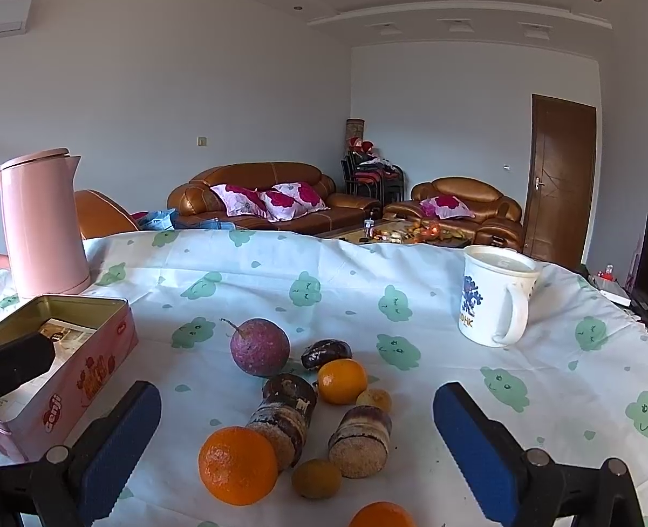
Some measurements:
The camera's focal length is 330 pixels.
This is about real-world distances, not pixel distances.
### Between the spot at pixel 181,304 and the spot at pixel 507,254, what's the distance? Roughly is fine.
42 cm

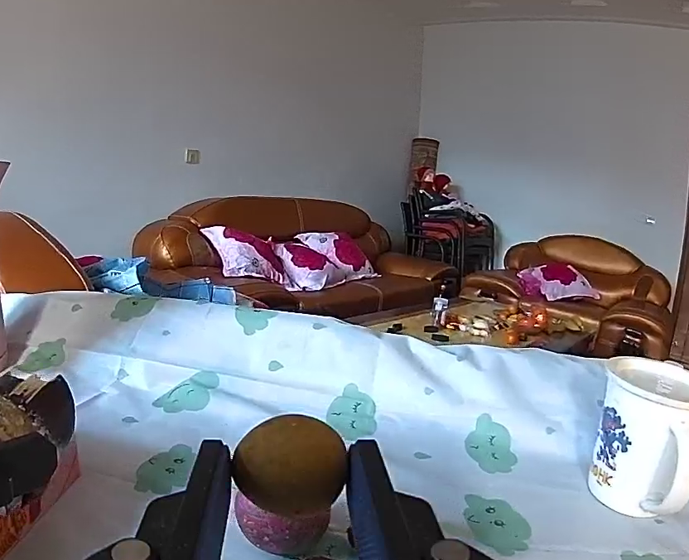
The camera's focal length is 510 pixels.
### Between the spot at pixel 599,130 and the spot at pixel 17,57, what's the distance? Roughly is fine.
417 cm

